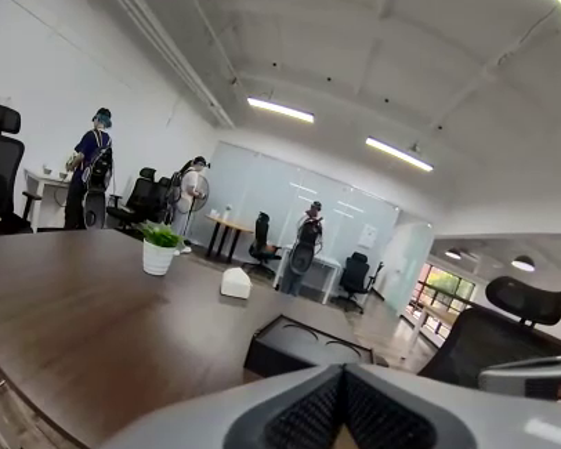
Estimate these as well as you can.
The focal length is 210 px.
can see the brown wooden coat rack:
no
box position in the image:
x=303, y=346
